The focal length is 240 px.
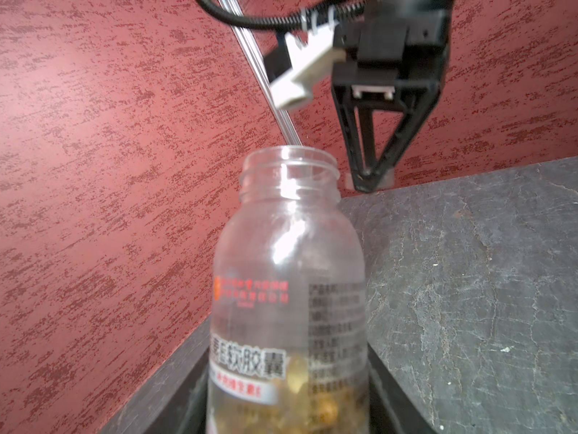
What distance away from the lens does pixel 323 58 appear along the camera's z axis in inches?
7.83

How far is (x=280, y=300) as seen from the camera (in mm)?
61

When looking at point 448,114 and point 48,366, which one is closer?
point 48,366

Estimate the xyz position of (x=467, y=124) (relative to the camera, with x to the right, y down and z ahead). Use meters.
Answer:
(0.391, -0.188, 0.535)

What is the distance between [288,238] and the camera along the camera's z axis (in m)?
0.066

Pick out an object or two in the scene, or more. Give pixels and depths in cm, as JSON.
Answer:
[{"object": "uncapped bottle", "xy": [288, 281], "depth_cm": 6.2}]

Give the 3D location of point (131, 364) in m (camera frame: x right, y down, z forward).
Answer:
(-0.315, 0.275, 0.487)

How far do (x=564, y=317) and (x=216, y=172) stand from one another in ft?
2.103

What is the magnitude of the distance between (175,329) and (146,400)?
5.30 inches

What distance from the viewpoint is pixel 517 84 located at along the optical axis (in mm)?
458

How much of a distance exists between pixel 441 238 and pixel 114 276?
60.5 cm

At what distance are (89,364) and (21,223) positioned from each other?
25.8 cm

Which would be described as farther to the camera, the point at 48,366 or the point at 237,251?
the point at 48,366

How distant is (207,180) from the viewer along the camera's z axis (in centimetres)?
62.3

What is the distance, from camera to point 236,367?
2.41 inches

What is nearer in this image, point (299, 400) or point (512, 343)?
point (299, 400)

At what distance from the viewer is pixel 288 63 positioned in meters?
0.208

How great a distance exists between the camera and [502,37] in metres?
0.438
